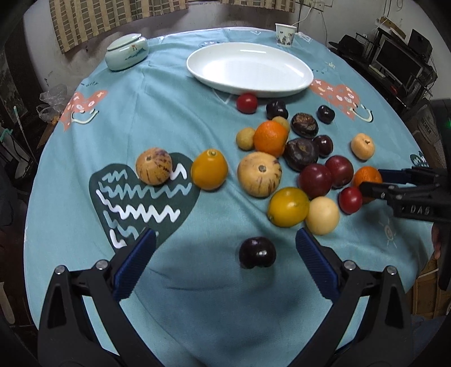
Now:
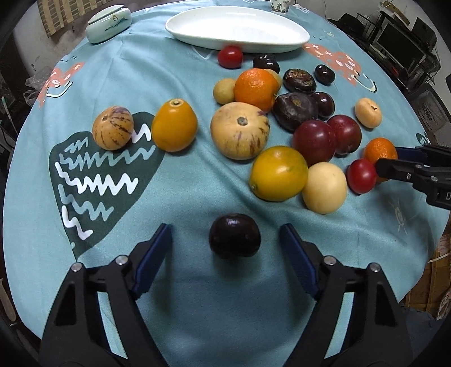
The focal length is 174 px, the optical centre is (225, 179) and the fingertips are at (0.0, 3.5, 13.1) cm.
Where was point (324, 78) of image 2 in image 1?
[325, 118]
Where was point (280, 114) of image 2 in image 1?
[289, 158]
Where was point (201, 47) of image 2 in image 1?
[220, 91]
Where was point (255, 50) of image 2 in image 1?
[267, 96]
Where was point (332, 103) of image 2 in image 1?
[330, 144]
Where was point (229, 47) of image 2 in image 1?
[246, 95]
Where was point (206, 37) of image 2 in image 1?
[226, 84]
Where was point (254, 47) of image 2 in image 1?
[266, 94]
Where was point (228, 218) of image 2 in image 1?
[253, 240]
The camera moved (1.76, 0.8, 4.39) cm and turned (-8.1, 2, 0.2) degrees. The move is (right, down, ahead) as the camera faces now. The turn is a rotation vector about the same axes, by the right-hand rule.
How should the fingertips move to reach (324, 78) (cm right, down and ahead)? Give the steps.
In image 1: (325, 118)
Lens distortion: too large to triangulate
Depth by eye ≈ 18.2 cm
Right of the camera ≈ 13.7 cm
Down from the camera ≈ -14.1 cm
From the fingertips = (right, down, depth) - fingertips = (13.7, -14.1, 18.2) - (0.0, 3.5, 13.1) = (13.7, -17.6, 5.1) cm
If I closed now, would that point be between the fingertips? no
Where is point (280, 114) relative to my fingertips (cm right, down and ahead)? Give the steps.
In image 1: (289, 158)
Lens distortion: too large to triangulate
Depth by eye ≈ 14.4 cm
Right of the camera ≈ 5.0 cm
Down from the camera ≈ -5.8 cm
From the fingertips = (right, down, depth) - fingertips = (5.0, -5.8, 14.4) - (0.0, 3.5, 13.1) = (5.0, -9.3, 1.3) cm
If I closed now, would that point be between the fingertips? no
